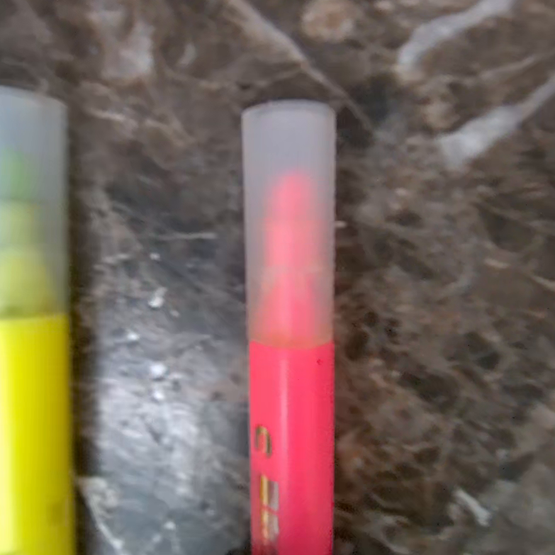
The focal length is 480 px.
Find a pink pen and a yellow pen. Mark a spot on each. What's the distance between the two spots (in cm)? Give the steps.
Pink pen: at (283, 427), depth ≈ 7.8 cm
Yellow pen: at (13, 120), depth ≈ 7.8 cm
Gap across the image ≈ 6.5 cm
Depth gap = 7.8 - 7.8 = 0.0 cm
Straight-line distance = √(gap across the image² + depth gap²) = √(6.5² + 0.0²) = 6.5 cm
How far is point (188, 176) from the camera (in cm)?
8.8
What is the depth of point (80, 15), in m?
0.086
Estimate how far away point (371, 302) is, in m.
0.089
